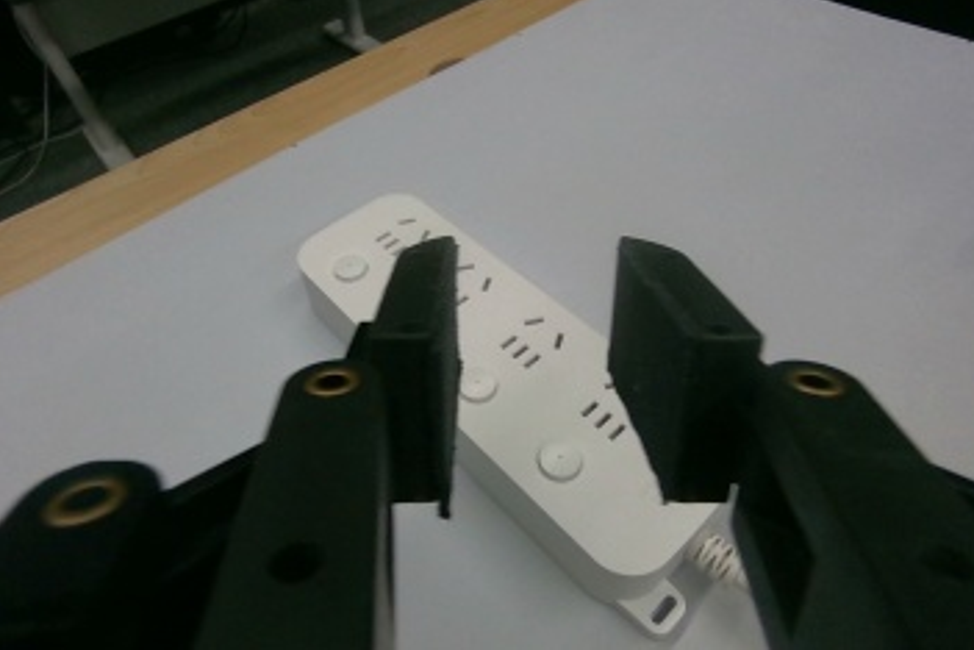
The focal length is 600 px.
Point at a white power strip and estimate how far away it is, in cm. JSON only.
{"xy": [548, 445], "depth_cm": 20.6}
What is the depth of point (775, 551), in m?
0.07
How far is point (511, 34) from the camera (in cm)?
50.8
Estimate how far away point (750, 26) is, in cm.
46.2
